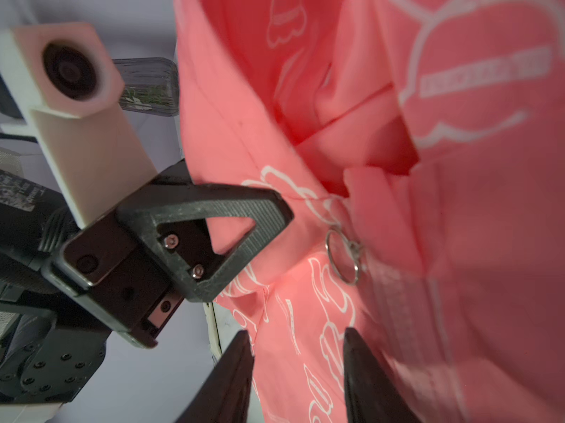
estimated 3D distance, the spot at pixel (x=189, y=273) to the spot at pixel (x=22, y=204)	132mm
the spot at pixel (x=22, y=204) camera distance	168mm
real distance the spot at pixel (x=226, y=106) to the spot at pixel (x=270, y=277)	88mm
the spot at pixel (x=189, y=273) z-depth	135mm
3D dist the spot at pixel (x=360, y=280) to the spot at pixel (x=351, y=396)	37mm
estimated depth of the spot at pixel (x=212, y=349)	641mm
